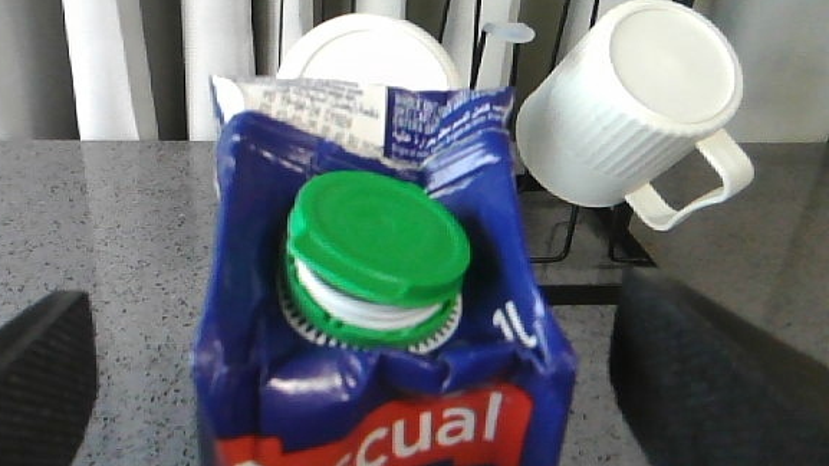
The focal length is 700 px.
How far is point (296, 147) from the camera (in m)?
0.131
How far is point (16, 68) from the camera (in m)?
0.537
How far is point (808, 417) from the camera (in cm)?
6.5
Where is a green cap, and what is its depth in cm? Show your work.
Location: (375, 242)
Edges: (292, 210), (466, 268)
Size in the image = √((466 − 292)² + (268 − 210)²) = 183 px
Physical size ≈ 2.9 cm
Distance from the camera = focal length × physical size ÷ size in the image = 700 × 2.9 ÷ 183 = 11.1 cm
